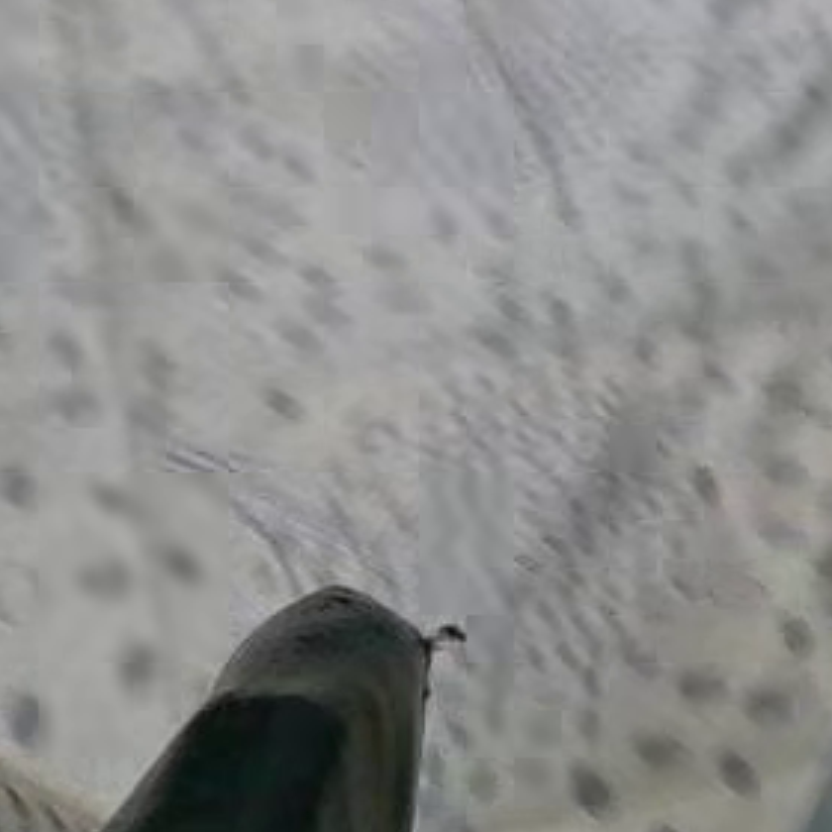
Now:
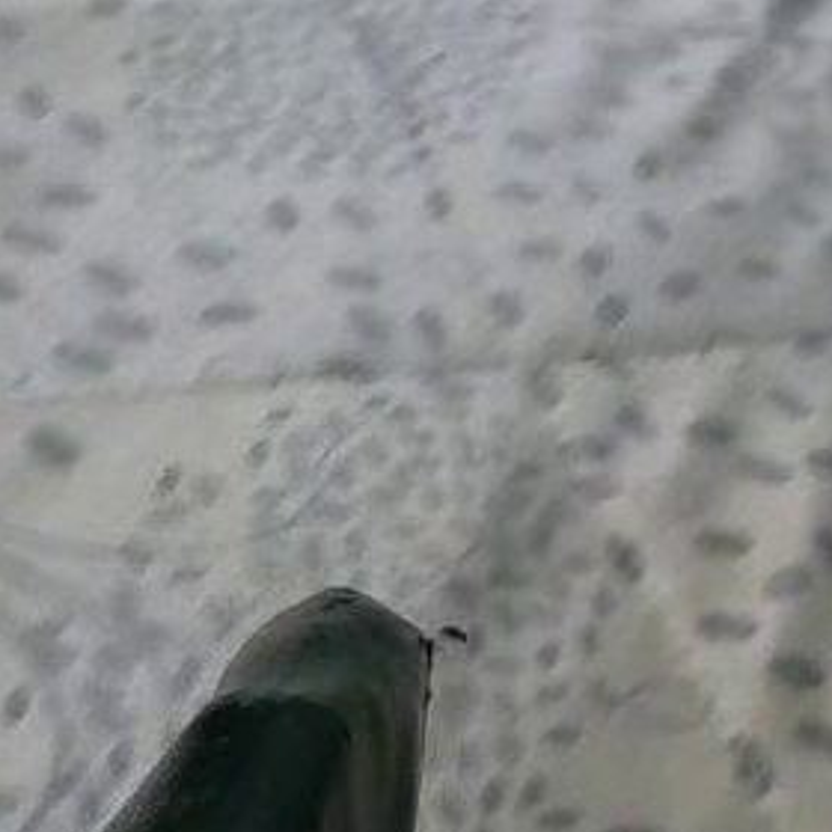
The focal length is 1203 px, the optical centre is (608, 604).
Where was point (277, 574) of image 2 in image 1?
[444, 496]
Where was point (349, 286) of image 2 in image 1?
[495, 278]
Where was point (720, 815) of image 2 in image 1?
[771, 671]
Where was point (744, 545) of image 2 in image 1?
[802, 475]
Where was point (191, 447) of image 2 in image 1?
[381, 401]
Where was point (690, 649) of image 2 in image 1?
[754, 551]
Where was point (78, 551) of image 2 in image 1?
[303, 474]
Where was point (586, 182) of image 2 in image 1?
[687, 186]
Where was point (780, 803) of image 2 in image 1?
[818, 667]
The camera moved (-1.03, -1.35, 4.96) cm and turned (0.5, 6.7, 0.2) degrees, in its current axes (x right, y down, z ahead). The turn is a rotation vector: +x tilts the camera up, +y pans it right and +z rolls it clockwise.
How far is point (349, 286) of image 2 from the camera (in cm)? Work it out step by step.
Same point in image 1: (495, 278)
Lens distortion: small
With the camera's turn undone = (495, 278) rotated by (-0.5, -6.7, -0.2) degrees = (350, 284)
Disparity in y = 284 - 286 = -2 px, too small to triangulate
Estimated depth ≈ 19.1 cm
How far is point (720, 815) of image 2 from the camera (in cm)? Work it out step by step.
Same point in image 1: (771, 671)
Lens distortion: small
With the camera's turn undone = (771, 671) rotated by (-0.5, -6.7, -0.2) degrees = (630, 681)
Disparity in y = 681 - 815 = -134 px
Pixels from centre = 681 - 604 = 77 px
Depth = (focal length · move down - pixels from centre · move ahead) / disparity = (1203 · (-1.35) - 77 · 4.96) / (-134) = (-1624.05 - 381.92) / (-134) = -2005.97 / (-134) = 15.0 cm
